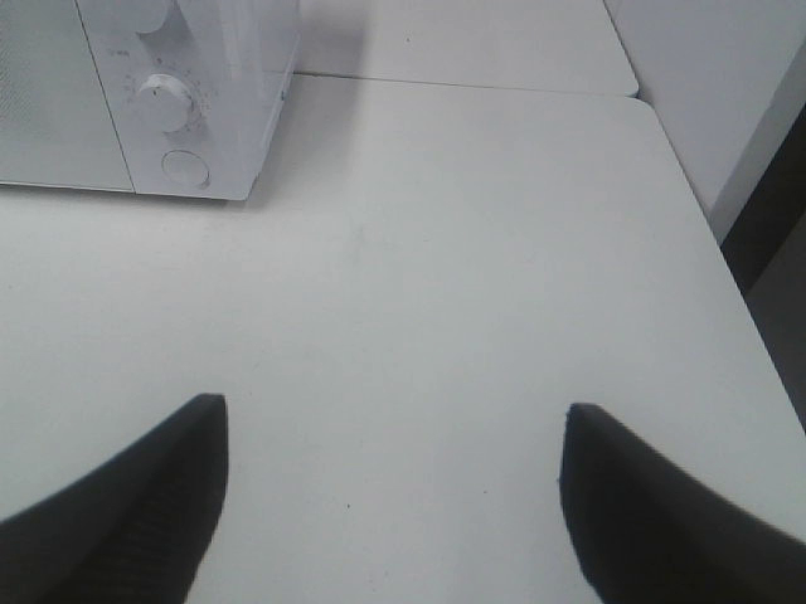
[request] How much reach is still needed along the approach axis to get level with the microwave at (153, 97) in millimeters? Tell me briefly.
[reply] Close to 356mm.
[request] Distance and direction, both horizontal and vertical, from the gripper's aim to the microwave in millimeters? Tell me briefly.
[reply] About 165mm left and 33mm up.
